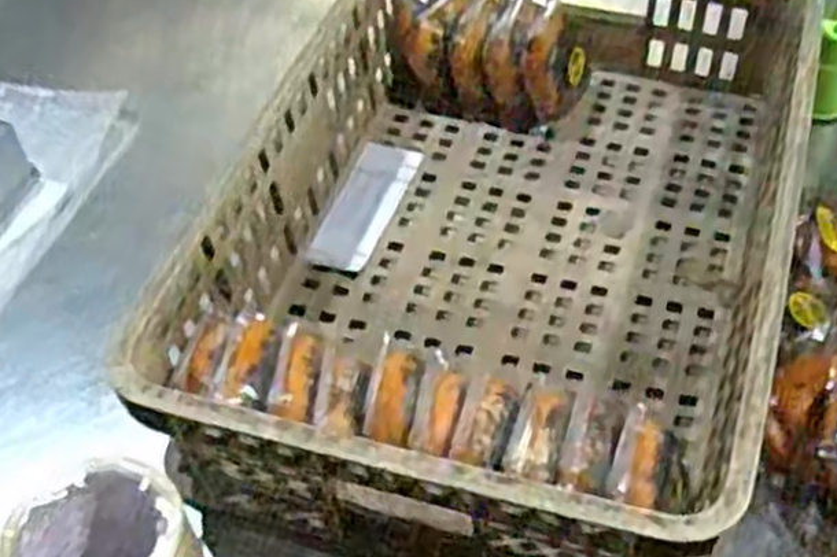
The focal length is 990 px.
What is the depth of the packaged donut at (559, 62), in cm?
97.1
